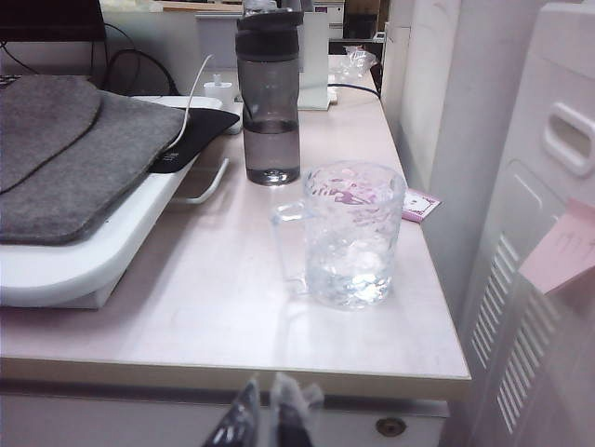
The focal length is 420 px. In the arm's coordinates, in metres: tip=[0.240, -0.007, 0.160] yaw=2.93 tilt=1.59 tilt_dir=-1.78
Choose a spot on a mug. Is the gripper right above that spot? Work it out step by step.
Mug: pixel (353, 233)
Going straight down, the gripper lands: below the picture
Offset right in the picture ~ 0.036 m
Offset up in the picture ~ 0.195 m
Picture right, in the arm's axes = (cos(yaw), sin(yaw)) = (cos(2.93), sin(2.93)) = (-0.978, 0.210)
Picture up, in the arm's axes = (-sin(yaw), cos(yaw)) = (-0.210, -0.978)
Move = offset right * picture right + offset up * picture up = 0.036 * (-0.978, 0.210) + 0.195 * (-0.210, -0.978) = (-0.076, -0.183) m
Target = tip + move = (0.240, -0.007) + (-0.076, -0.183) = (0.164, -0.190) m
Distance to move = sqrt((-0.076)**2 + (-0.183)**2) = 0.198 m
Lined up (within 0.02 m)? 0.198 >= 0.02, so no
